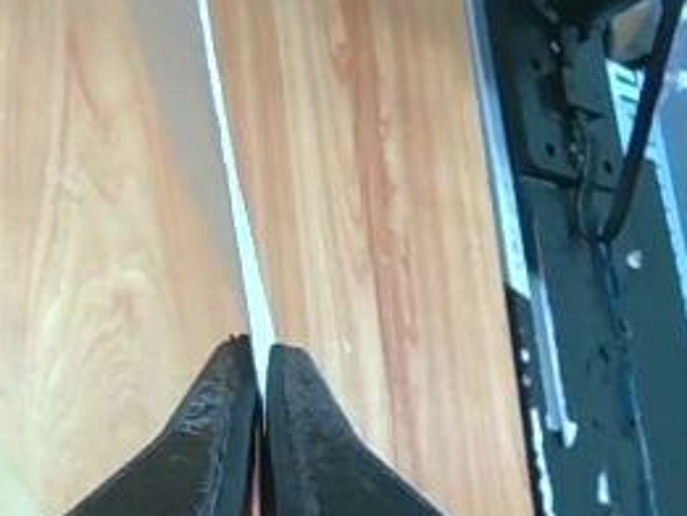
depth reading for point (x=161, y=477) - 0.097 m
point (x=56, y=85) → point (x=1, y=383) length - 0.091 m
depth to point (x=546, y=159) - 0.478 m
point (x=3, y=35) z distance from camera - 0.322 m
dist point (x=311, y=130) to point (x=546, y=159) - 0.124 m
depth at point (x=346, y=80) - 0.419 m
